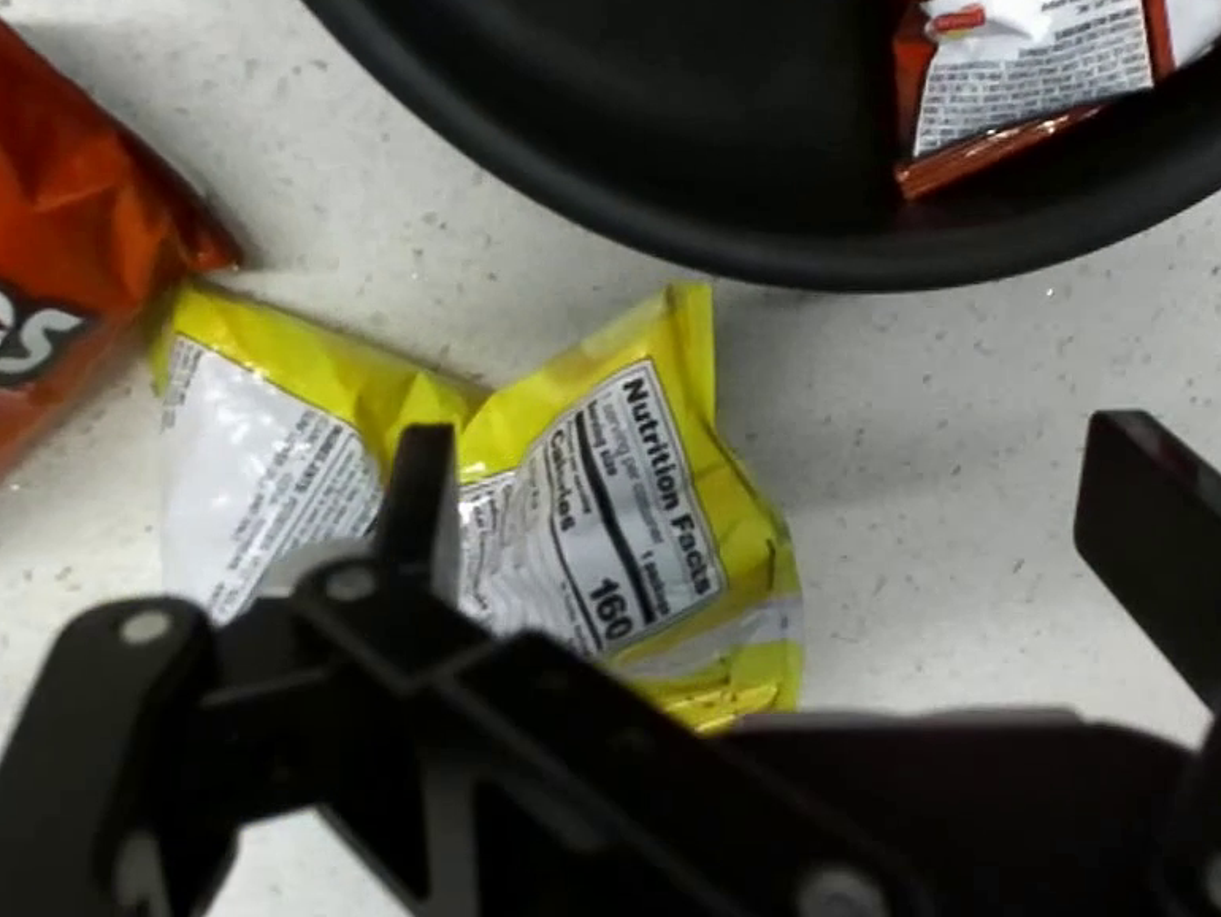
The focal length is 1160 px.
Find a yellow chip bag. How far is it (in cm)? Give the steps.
Position in the image: (623, 549)
Endpoints: (167, 511), (771, 506)
Span in the image = sqrt((771 - 167)^2 + (511 - 506)^2) = 604 px
Actual span: about 11.7 cm
Distance from the camera = focal length * actual span / span in the image = 1160 * 11.7 / 604 = 22.5 cm
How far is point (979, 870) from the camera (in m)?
0.078
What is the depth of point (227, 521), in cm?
22.0
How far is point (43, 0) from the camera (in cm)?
21.7
